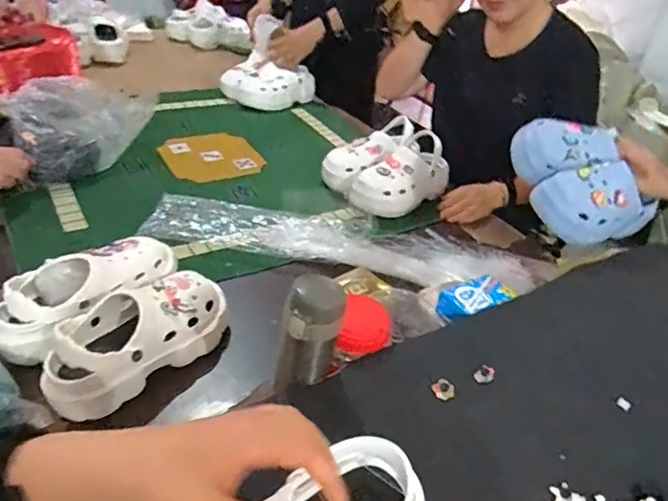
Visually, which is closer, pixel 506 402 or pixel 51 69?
pixel 506 402

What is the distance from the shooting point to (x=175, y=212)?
3.307ft

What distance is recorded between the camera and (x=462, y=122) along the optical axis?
1397 mm

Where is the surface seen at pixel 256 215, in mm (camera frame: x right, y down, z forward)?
(-145, -65, 1010)

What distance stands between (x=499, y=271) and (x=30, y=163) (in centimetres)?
90.1

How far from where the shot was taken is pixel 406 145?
1.17 m

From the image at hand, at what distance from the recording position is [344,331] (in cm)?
64.0

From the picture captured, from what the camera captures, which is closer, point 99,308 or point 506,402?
point 506,402

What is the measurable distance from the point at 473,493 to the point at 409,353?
0.619 ft

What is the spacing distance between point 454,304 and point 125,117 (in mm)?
859

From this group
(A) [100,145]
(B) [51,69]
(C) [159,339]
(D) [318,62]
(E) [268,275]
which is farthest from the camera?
(D) [318,62]

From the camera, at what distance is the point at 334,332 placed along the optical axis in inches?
22.52

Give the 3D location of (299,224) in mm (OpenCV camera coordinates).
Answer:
(-62, -47, 974)

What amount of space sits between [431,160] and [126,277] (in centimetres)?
66.5

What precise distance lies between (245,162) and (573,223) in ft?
2.36

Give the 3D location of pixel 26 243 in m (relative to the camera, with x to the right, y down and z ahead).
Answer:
(-0.557, -0.012, 0.982)

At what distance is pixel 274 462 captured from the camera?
30.6cm

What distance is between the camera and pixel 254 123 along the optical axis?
144.4 cm

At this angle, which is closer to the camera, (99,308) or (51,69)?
(99,308)

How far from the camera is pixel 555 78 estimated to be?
124.8 centimetres

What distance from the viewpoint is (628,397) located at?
0.63 meters

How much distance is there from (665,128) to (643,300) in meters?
1.90

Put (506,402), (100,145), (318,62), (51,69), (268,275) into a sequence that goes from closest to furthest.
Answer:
1. (506,402)
2. (268,275)
3. (100,145)
4. (51,69)
5. (318,62)
